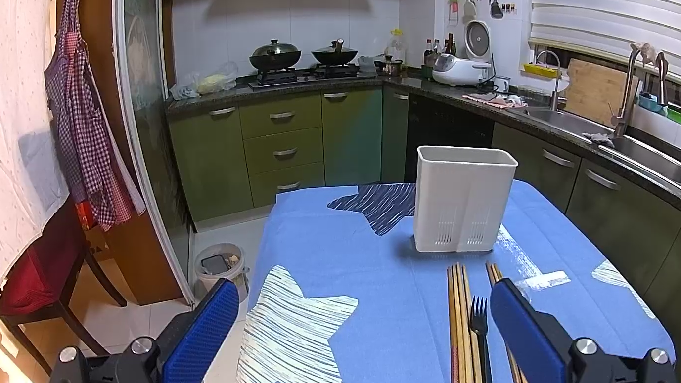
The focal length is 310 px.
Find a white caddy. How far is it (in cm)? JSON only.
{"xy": [465, 200], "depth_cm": 42.4}
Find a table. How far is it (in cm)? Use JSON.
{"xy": [346, 250], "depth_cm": 48.5}
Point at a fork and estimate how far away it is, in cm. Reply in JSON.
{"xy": [481, 349], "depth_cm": 30.7}
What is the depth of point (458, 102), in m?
1.242
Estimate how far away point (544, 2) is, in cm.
121.3
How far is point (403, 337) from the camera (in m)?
0.334
